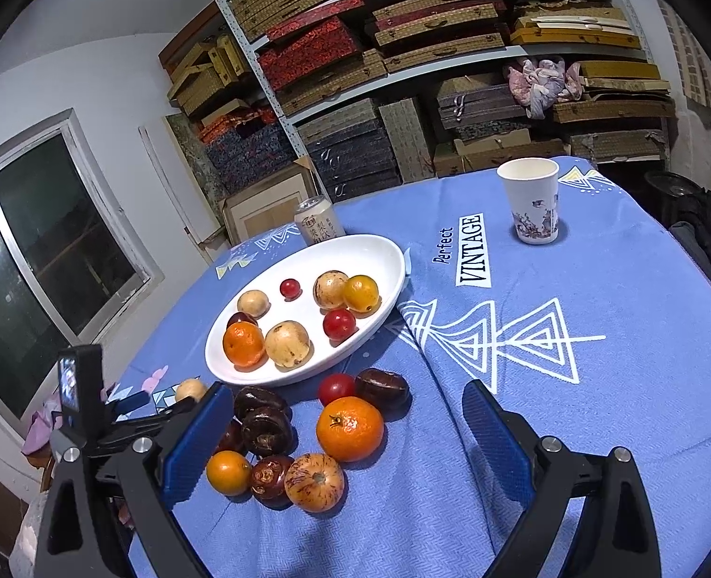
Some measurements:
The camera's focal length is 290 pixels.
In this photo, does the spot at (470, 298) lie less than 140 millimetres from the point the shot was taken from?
No
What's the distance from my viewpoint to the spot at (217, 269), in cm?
66.9 centimetres
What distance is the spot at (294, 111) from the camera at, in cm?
119.0 centimetres
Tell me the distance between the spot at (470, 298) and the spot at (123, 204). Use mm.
1572 millimetres
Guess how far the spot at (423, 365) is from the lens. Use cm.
22.7 centimetres
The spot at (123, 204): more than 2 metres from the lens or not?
No
